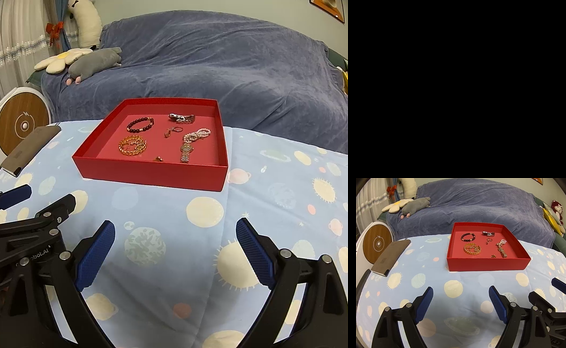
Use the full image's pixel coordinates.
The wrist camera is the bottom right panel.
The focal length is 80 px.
In this image, the depth of the spot at pixel (407, 244) is roughly 13.0 in.
The camera sees the planet-print tabletop near (436, 283) at a depth of 8.1 in.
Looking through the camera, the spot at pixel (525, 253) is about 8.3 in away.
Judging by eye, the spot at pixel (409, 232) is 30.9 in from the camera.
The 3D distance between the spot at pixel (409, 232) and the planet-print tabletop near (436, 283) comes to 34.4 in.
The spot at pixel (503, 235) has a depth from the camera of 14.2 in.
In the depth comparison of the spot at pixel (474, 252) and the spot at pixel (395, 242), the closer one is the spot at pixel (474, 252).
